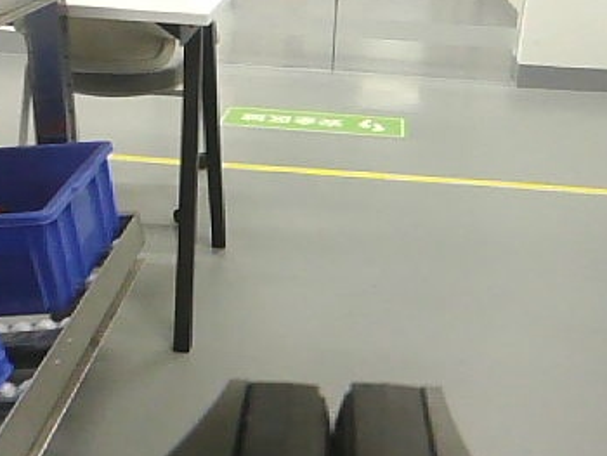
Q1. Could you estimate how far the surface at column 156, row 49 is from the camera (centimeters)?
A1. approximately 231.0 centimeters

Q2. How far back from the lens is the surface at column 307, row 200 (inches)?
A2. approximately 108.4 inches

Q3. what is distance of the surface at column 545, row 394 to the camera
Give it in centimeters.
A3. approximately 177.3 centimeters

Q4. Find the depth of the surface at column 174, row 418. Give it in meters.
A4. approximately 1.665 meters

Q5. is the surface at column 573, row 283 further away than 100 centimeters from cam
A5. yes

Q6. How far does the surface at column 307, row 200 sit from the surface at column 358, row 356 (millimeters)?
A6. approximately 944 millimeters

